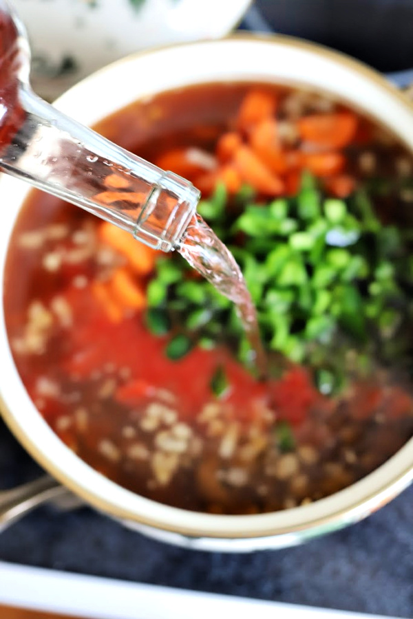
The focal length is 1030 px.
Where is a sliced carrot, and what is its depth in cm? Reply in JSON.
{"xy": [328, 129], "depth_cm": 52.9}
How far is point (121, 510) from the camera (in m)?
0.449
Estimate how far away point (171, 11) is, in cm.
53.3
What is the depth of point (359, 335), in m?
0.504
